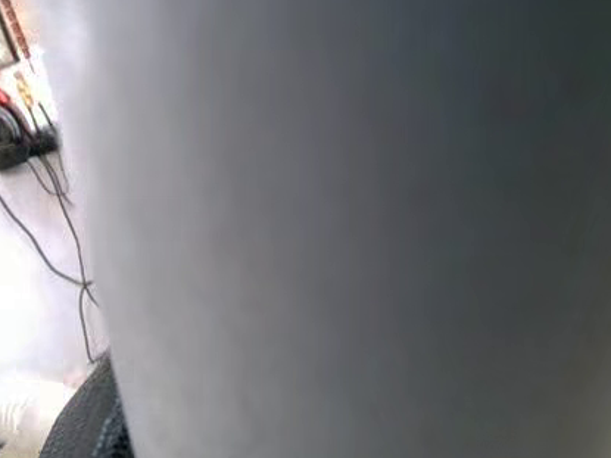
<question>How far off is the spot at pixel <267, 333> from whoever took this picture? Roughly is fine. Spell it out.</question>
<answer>Two inches.</answer>
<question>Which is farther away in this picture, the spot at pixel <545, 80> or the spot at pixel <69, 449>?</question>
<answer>The spot at pixel <69, 449>.</answer>
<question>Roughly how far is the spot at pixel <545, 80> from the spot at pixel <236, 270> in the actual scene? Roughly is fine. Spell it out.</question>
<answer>One inch.</answer>
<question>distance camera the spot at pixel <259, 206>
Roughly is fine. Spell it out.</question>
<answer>Two inches.</answer>
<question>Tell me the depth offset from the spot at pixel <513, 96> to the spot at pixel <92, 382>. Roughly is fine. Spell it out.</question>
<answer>One inch.</answer>
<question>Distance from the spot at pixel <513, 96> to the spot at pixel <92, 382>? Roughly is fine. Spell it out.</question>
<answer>Two inches.</answer>
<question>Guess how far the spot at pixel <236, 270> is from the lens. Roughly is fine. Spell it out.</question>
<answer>Two inches.</answer>
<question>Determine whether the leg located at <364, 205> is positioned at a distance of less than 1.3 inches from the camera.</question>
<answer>No.</answer>
